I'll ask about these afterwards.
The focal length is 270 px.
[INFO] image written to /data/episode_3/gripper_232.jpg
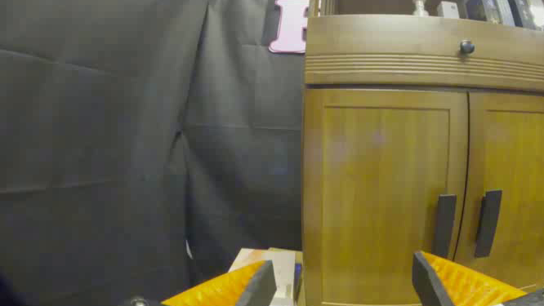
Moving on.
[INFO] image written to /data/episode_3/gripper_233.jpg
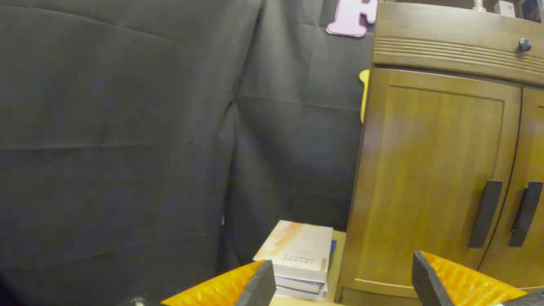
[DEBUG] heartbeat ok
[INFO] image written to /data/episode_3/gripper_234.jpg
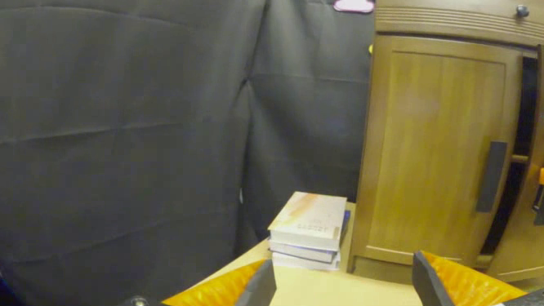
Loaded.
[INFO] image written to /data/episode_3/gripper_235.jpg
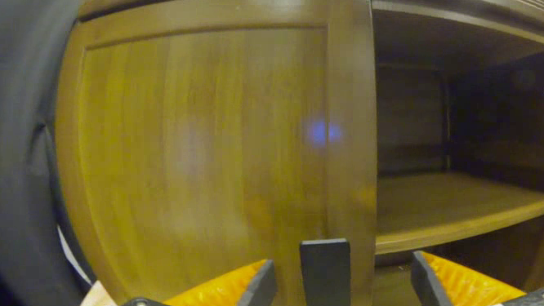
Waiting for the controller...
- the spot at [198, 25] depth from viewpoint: 17.3 centimetres.
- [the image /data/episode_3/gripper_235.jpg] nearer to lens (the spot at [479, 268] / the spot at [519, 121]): The spot at [519, 121].
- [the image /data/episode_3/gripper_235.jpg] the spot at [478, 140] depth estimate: 38.9 centimetres.
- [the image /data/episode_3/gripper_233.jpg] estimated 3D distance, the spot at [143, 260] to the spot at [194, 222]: 28.2 centimetres.
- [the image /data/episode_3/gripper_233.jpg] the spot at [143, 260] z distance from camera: 78.8 centimetres.
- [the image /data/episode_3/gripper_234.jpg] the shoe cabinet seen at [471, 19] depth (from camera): 31.4 centimetres.
